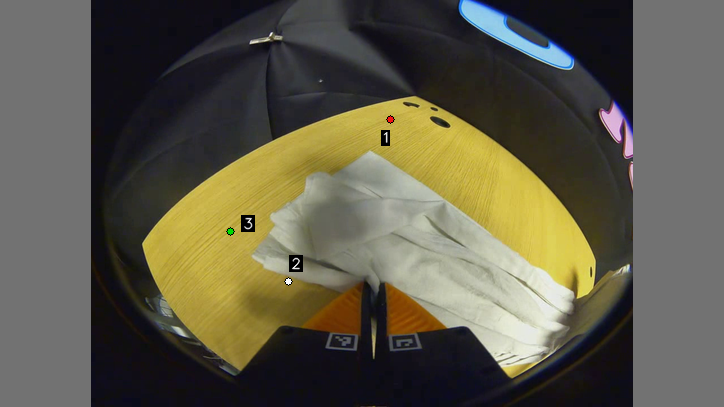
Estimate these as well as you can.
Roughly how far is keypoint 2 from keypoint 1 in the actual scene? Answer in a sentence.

distance from keypoint 2 to keypoint 1 is roughly 33.0 centimetres

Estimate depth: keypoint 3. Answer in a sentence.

The depth at keypoint 3 is 13.9 centimetres.

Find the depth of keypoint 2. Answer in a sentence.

Keypoint 2 has a depth from the camera of 12.2 centimetres.

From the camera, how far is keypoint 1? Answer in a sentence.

The depth at keypoint 1 is 30.6 centimetres.

